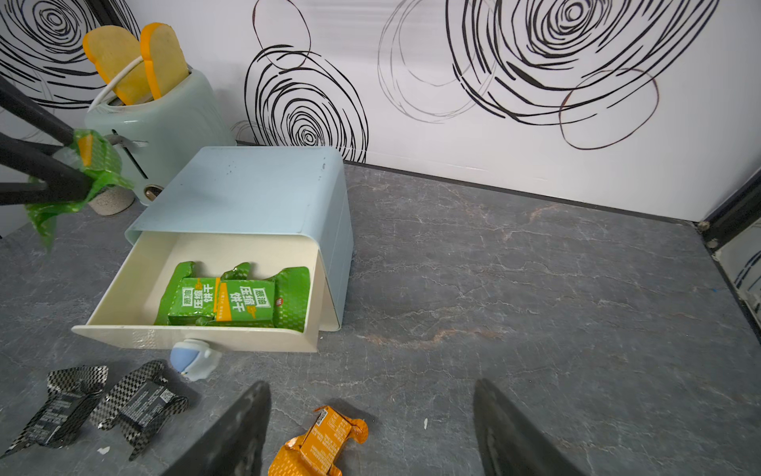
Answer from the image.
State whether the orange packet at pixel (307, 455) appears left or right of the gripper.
Left
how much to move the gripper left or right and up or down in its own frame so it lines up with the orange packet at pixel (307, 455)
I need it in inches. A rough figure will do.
Left 2 inches, down 7 inches
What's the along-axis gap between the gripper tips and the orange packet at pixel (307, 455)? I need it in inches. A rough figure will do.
3 inches
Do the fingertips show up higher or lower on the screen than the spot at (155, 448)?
Higher
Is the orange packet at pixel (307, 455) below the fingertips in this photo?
Yes
